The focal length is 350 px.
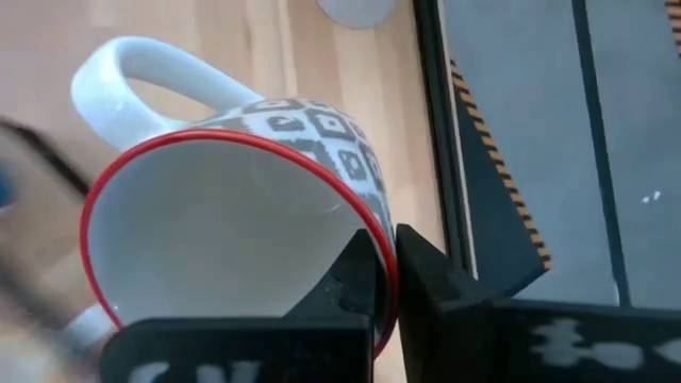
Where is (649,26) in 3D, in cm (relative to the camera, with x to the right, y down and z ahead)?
(162.7, -88.0, 180.0)

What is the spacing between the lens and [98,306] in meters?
0.277

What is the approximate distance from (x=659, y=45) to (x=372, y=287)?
2559 mm

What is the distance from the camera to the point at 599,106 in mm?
1681

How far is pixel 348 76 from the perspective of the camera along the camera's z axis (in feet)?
1.228

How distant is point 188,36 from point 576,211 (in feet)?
5.976

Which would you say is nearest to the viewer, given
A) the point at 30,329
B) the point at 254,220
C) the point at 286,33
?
the point at 254,220

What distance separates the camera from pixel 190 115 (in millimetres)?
337

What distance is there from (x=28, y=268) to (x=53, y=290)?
25 millimetres

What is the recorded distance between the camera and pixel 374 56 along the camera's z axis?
0.382 metres

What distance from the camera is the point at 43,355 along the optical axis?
0.877ft

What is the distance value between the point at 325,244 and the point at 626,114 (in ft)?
7.191

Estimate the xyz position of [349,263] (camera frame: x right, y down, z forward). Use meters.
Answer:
(0.002, 0.016, 0.079)

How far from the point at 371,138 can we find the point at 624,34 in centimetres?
212.3

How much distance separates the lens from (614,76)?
1.719 m

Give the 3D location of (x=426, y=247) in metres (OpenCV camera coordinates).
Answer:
(0.021, 0.014, 0.086)

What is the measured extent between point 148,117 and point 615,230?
84.37 inches

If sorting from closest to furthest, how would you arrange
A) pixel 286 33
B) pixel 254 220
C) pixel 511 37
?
pixel 254 220 → pixel 286 33 → pixel 511 37

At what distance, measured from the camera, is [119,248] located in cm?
10.7

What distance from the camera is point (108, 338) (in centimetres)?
27.9

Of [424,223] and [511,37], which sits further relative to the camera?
[511,37]

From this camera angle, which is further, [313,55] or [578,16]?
[578,16]

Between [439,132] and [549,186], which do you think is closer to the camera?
[439,132]
